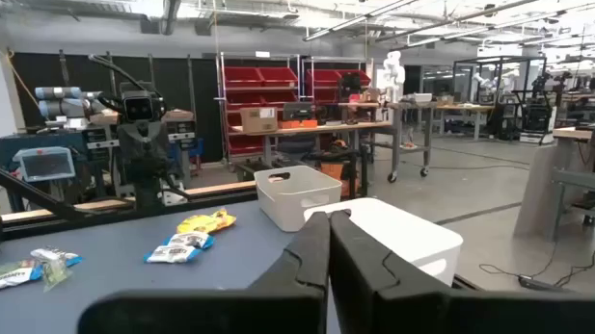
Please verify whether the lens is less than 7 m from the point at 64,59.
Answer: Yes.
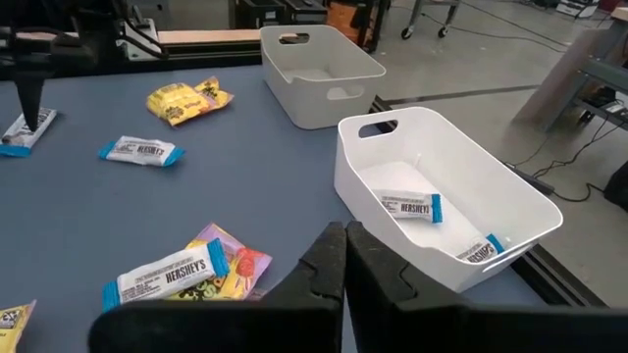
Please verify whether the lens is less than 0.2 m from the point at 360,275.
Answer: Yes.
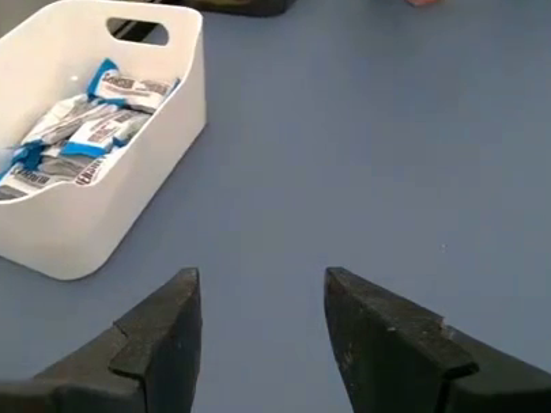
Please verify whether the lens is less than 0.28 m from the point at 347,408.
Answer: Yes.
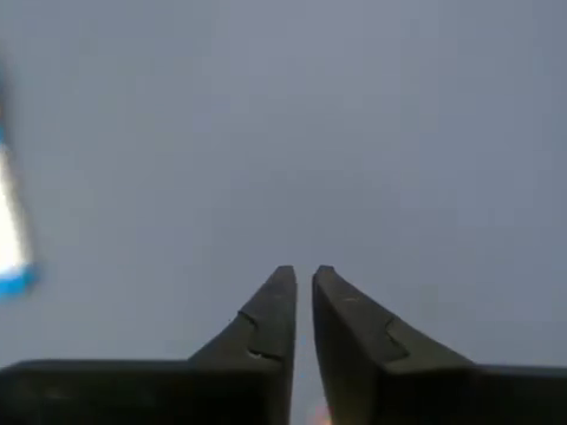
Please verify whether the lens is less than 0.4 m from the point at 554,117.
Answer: Yes.
